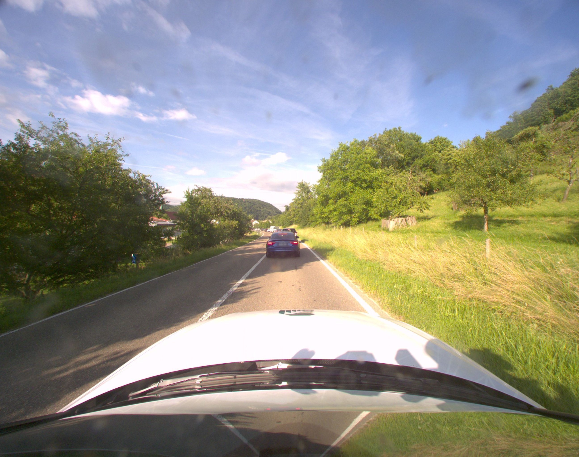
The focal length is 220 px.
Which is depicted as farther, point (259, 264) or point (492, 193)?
point (492, 193)

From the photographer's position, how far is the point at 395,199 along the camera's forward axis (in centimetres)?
1884

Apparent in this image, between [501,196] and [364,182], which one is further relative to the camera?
[364,182]

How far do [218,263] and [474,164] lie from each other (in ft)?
47.5

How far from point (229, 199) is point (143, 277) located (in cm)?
2329

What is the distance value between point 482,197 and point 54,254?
683 inches

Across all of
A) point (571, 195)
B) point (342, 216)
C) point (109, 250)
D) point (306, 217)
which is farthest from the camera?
point (306, 217)

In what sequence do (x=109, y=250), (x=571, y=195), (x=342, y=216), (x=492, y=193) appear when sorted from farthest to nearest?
(x=342, y=216) → (x=571, y=195) → (x=492, y=193) → (x=109, y=250)

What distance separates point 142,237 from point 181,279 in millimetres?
3455

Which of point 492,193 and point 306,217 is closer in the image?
point 492,193

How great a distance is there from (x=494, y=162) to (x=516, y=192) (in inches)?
66.7

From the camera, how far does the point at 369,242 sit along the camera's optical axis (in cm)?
1237

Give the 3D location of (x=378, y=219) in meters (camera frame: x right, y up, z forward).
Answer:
(10.82, 1.01, 27.70)

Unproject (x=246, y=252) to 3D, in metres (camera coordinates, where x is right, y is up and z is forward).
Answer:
(-3.15, -1.65, 14.41)

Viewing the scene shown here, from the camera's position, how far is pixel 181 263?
9.35 meters

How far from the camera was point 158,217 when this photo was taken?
10.5 m

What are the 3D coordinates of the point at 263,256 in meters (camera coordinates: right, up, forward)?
(-1.64, -1.60, 11.74)

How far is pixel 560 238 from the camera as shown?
28.0 feet

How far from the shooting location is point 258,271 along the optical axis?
25.1 ft

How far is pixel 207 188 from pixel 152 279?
26.9 m

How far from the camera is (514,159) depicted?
10.6 meters

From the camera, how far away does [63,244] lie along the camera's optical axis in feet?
22.3

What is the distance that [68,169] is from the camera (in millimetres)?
7778
